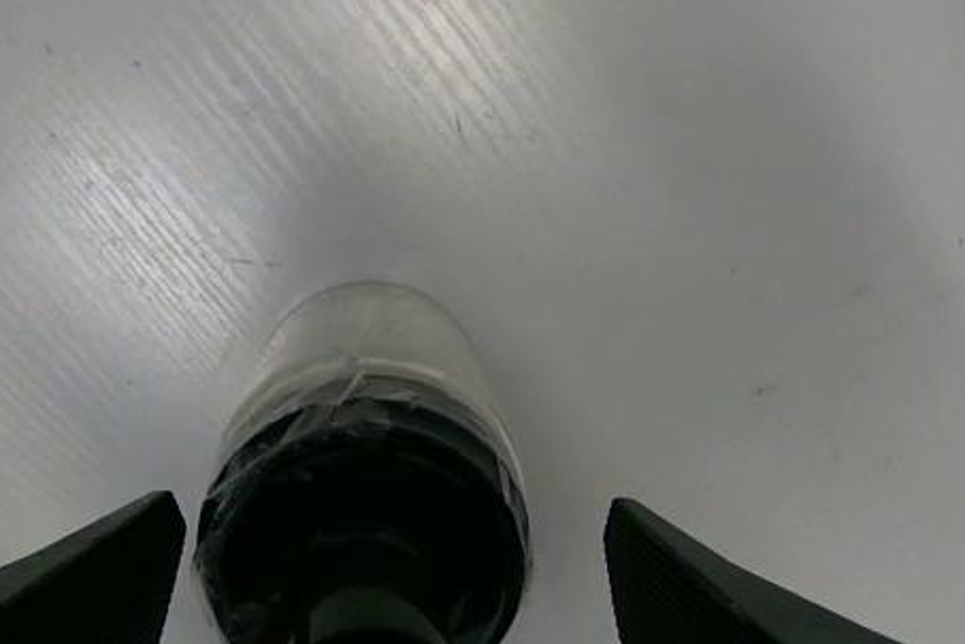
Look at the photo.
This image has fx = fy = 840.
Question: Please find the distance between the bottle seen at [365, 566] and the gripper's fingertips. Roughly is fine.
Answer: 3 centimeters.

